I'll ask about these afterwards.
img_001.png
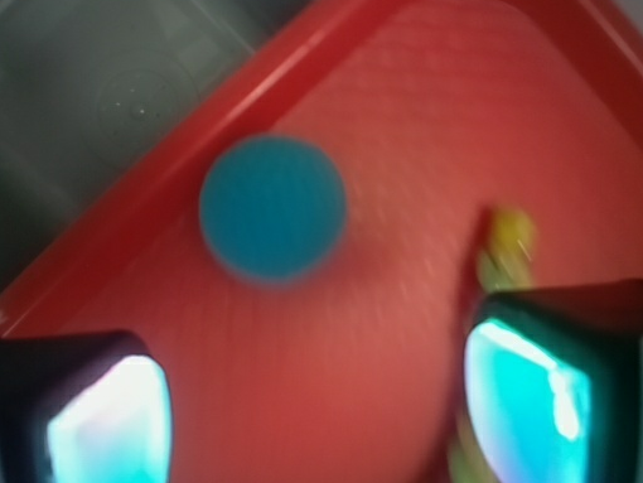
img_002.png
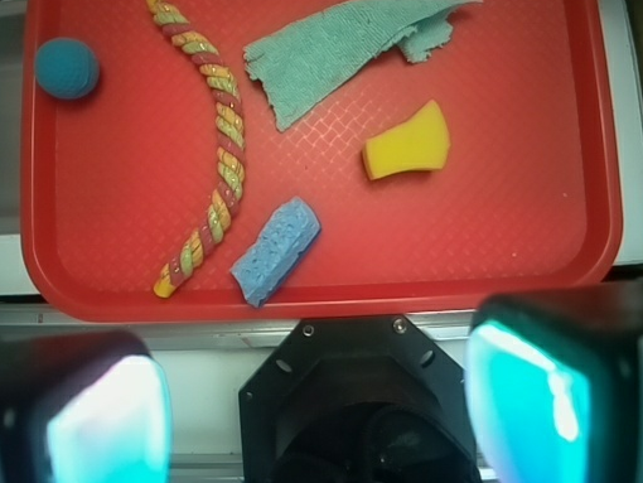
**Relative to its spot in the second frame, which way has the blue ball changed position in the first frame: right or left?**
Right.

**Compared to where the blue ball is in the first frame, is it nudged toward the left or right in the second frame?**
Left.

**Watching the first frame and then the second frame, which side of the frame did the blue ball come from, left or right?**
Right.

